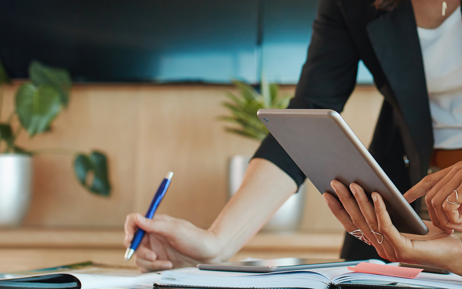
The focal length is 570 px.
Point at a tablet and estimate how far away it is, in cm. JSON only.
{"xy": [277, 265], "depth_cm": 71.3}
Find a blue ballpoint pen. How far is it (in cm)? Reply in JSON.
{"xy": [149, 215], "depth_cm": 85.0}
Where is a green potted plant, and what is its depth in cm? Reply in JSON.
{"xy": [259, 131], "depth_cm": 171.8}
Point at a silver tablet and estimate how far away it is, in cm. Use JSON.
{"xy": [336, 158], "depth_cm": 63.5}
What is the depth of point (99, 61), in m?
2.010
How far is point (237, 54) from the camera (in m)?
1.990
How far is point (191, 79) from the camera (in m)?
2.015
